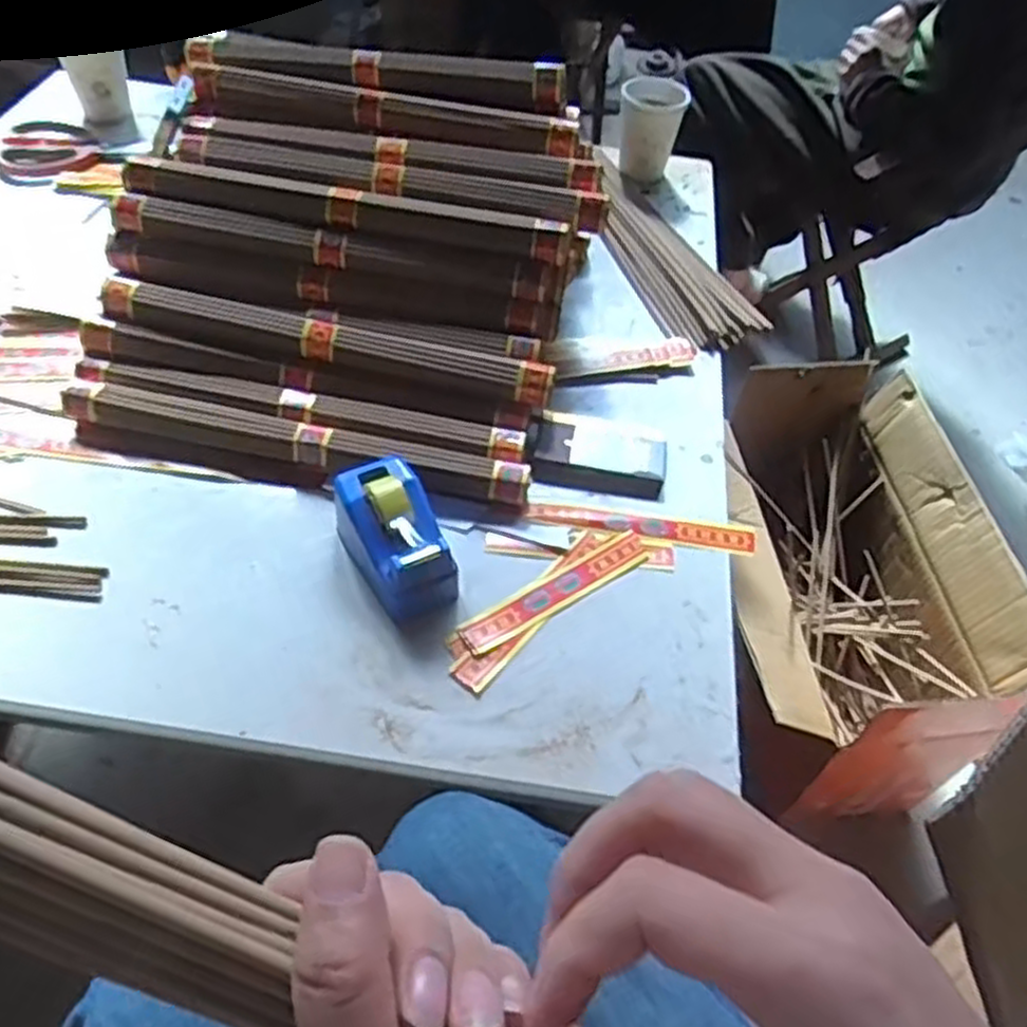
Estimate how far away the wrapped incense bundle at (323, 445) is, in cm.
61.0
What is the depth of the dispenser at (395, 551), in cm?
55.1
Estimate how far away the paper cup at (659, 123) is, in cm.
91.5
